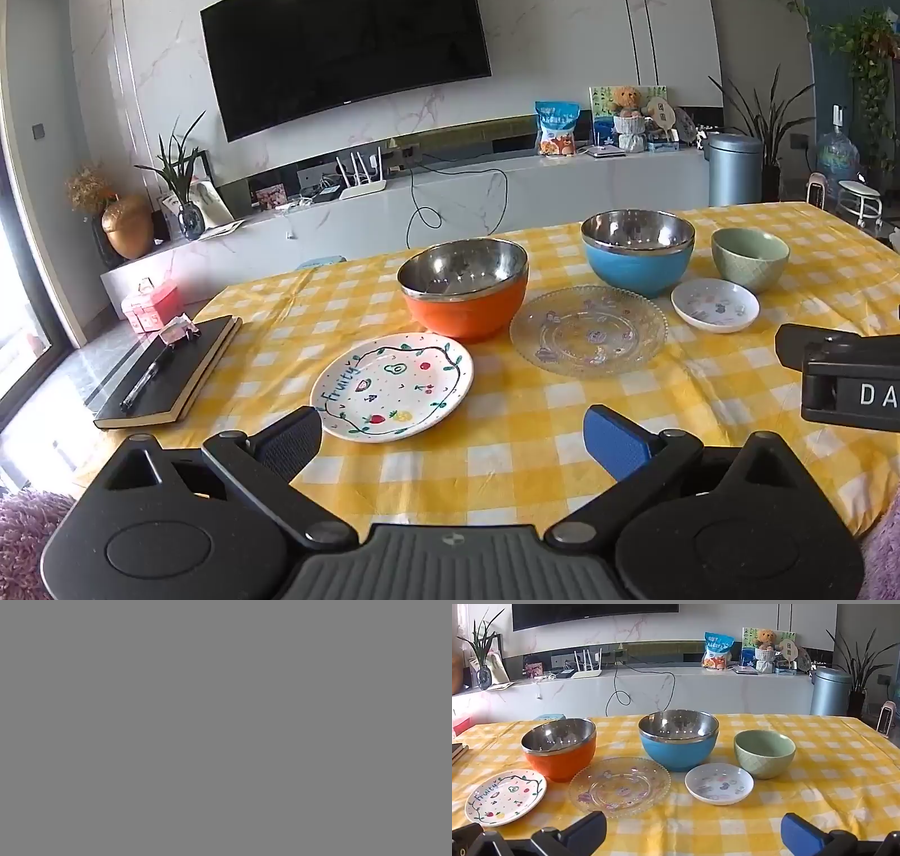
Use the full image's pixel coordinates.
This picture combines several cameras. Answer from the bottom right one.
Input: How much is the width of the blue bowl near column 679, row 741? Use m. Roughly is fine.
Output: 0.11 meters
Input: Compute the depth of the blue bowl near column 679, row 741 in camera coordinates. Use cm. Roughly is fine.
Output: 36 centimeters
